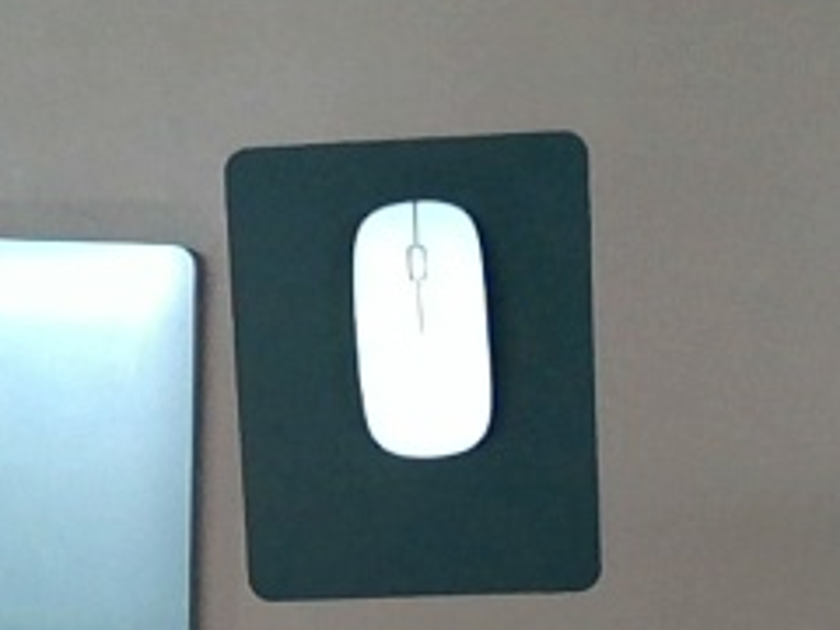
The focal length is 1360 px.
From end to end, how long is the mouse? 4.4 in
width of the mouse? 2.3 in
